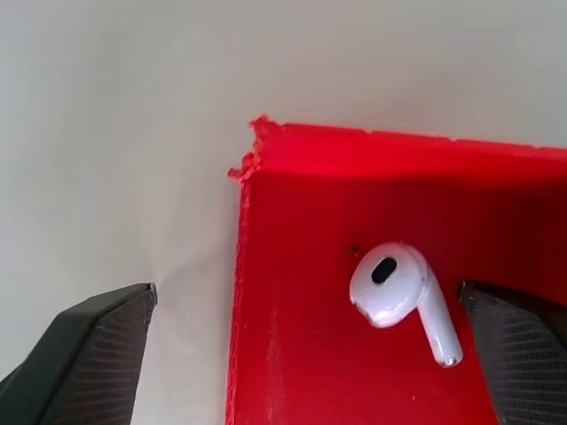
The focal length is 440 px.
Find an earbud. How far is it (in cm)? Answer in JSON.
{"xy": [395, 282], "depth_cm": 9.3}
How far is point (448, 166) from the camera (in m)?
0.08
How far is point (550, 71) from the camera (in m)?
0.10
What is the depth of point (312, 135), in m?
0.07
